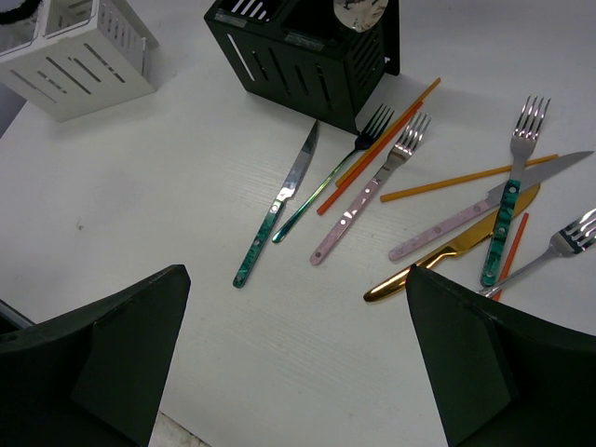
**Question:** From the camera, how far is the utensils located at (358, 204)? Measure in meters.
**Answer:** around 0.413 m

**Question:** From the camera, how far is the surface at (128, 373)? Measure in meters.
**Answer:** around 0.098 m

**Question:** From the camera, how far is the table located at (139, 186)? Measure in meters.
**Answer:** around 0.518 m

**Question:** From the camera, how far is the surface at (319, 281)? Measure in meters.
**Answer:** around 0.399 m

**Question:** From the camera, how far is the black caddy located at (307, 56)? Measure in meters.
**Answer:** around 0.363 m

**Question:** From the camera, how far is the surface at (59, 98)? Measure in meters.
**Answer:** around 0.563 m

